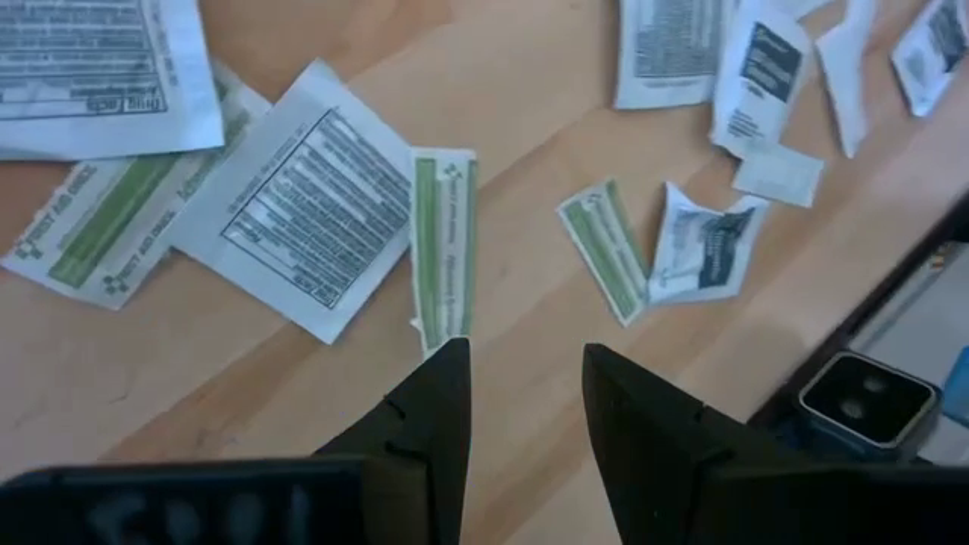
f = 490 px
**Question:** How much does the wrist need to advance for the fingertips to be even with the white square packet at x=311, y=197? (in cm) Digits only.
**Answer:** 3

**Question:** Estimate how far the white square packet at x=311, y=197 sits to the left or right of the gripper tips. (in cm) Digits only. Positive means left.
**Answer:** 6

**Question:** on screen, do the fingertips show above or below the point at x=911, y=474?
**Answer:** above

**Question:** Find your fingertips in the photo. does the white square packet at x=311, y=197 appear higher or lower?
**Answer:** higher

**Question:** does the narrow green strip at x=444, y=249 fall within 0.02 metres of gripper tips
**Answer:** nope

